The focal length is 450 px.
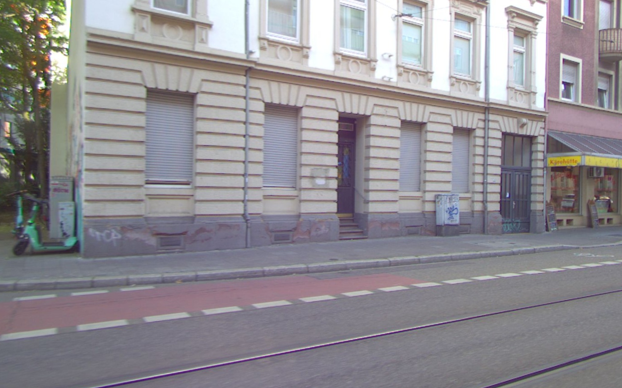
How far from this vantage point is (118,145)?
9.52 m

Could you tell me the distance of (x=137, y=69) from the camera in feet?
31.8

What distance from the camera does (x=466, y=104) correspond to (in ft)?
49.5

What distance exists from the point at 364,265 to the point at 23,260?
6.66 m

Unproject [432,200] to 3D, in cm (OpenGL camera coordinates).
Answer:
(391, -21, -1439)

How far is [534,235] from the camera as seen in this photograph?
15155 mm

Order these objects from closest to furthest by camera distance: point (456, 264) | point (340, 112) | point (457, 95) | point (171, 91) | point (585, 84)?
point (456, 264) < point (171, 91) < point (340, 112) < point (457, 95) < point (585, 84)

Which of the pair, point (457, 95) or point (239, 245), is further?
point (457, 95)

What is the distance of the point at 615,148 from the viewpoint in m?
17.9

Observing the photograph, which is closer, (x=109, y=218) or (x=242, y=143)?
(x=109, y=218)

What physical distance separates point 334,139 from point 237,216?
11.4 feet

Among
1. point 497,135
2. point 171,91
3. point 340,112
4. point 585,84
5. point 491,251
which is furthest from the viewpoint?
point 585,84

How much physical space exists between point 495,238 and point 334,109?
235 inches

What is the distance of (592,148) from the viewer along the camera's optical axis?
16743 mm

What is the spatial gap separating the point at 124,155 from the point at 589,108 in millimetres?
18557

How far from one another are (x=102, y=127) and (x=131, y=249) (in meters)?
2.55

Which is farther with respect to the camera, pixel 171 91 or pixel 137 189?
pixel 171 91

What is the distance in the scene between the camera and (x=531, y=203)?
1710 cm

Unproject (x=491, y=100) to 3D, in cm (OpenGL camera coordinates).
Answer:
(623, 309, -1537)

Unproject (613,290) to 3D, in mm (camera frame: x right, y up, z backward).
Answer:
(4650, -1431, -6911)

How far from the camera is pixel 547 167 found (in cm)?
1756

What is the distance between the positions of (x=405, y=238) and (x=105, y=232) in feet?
25.2

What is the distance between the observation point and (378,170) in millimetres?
13285
